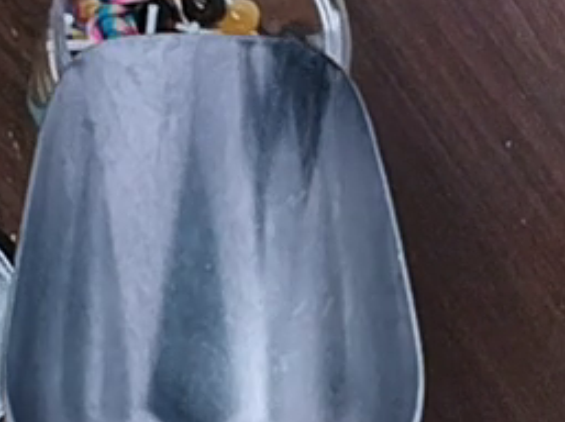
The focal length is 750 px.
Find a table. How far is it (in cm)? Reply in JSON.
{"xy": [548, 412], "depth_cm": 33.4}
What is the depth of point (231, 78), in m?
0.125
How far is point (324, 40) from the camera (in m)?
0.213
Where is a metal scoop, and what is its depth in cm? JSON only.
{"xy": [207, 302], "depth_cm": 10.7}
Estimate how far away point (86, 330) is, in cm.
10.4
